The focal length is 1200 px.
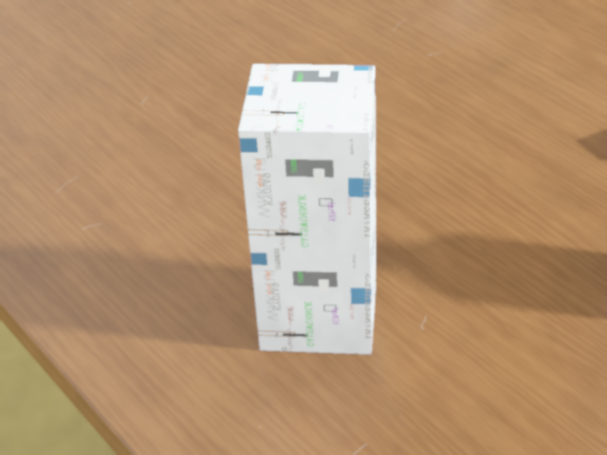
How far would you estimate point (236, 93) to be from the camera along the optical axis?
1066 mm

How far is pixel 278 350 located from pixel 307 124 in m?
0.191

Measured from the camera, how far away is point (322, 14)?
116.0 cm

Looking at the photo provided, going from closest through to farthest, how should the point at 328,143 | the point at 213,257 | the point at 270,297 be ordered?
1. the point at 328,143
2. the point at 270,297
3. the point at 213,257

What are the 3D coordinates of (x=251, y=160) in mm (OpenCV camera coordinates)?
(-31, -40, 720)

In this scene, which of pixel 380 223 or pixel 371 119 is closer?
pixel 371 119

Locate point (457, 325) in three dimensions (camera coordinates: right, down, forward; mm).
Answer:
(108, 69, 841)

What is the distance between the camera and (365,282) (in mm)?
779

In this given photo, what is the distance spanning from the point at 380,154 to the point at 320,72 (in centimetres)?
25.3

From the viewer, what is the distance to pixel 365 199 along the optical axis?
732mm

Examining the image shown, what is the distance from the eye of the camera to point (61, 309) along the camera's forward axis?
87.0 cm

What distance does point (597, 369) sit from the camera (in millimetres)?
805

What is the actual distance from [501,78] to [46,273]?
0.436 m

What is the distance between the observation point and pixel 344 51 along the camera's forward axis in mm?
1109

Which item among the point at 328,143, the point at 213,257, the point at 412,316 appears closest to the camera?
the point at 328,143

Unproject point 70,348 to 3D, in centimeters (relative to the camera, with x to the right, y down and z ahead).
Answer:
(-16.3, 8.4, 84.0)

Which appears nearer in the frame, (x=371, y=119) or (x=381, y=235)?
(x=371, y=119)

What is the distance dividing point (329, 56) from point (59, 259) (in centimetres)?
33.8

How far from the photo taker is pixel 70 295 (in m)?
0.880

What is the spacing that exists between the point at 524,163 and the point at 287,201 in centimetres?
30.4

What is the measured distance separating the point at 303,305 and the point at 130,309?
143mm

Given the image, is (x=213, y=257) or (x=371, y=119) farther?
(x=213, y=257)

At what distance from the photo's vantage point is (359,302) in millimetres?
791
